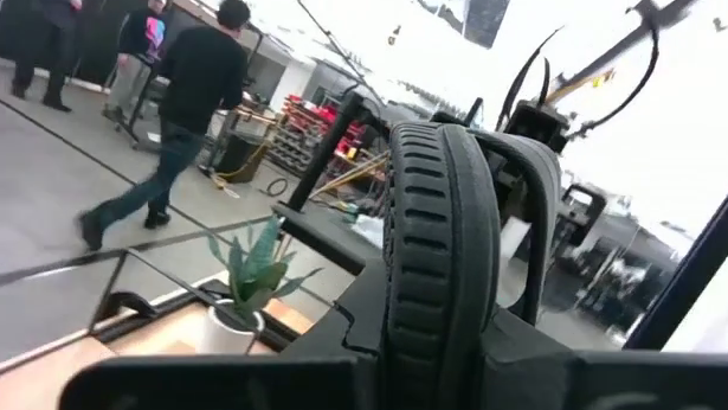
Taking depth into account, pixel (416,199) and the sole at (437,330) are 24 millimetres apart.
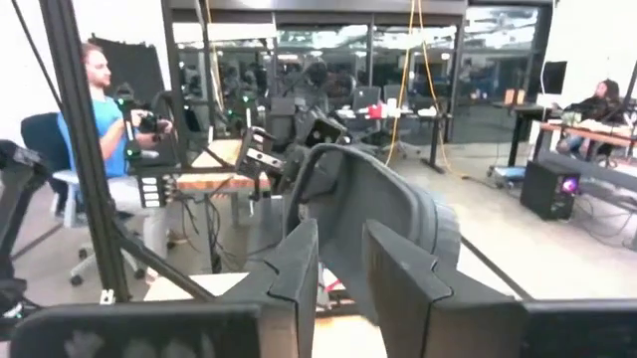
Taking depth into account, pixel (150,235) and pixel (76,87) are 1472 millimetres apart.
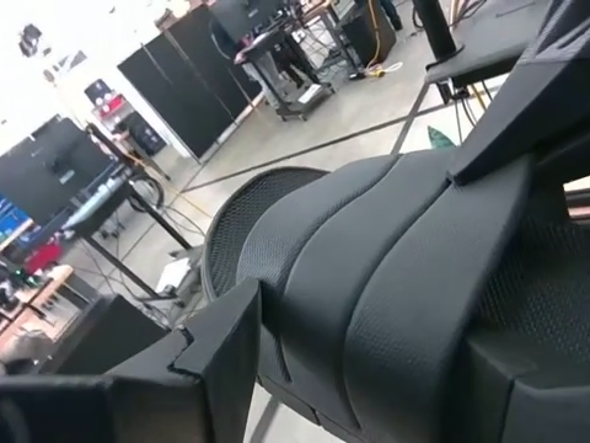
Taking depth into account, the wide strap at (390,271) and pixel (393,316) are 11 millimetres apart.
